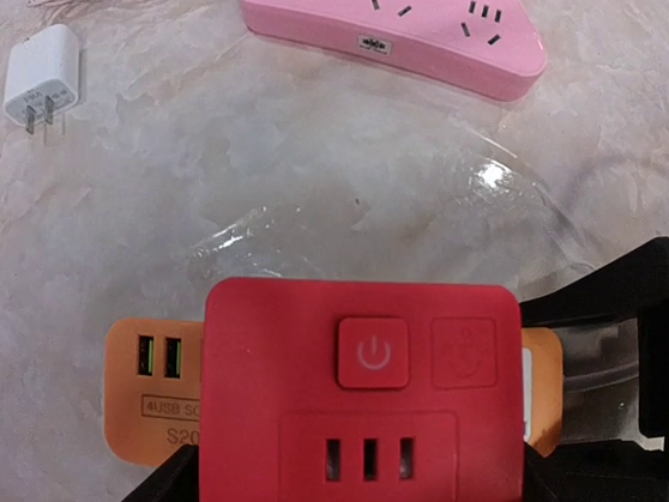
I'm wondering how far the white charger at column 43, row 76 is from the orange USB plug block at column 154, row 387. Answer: Approx. 16.4 centimeters
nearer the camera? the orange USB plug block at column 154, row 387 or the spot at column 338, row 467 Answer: The spot at column 338, row 467
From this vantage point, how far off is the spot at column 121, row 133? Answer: Approx. 18.6 centimeters
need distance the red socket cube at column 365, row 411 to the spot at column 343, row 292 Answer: Approx. 2.1 centimeters
